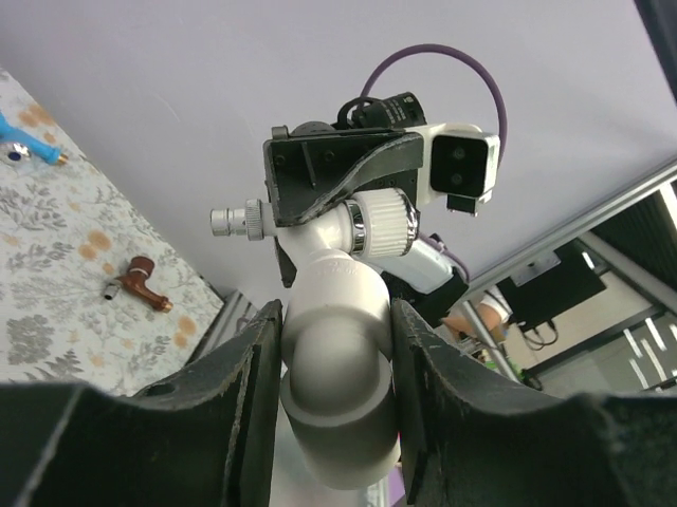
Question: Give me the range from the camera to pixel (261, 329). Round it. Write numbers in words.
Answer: four inches

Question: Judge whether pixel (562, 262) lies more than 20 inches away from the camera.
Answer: yes

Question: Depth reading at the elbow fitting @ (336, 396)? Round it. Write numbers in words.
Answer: five inches

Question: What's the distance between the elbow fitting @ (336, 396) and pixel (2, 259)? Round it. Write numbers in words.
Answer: twenty-three inches

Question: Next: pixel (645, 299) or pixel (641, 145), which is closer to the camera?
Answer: pixel (641, 145)

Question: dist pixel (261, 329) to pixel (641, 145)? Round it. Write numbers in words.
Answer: thirty-six inches

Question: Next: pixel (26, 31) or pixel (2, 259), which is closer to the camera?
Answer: pixel (2, 259)

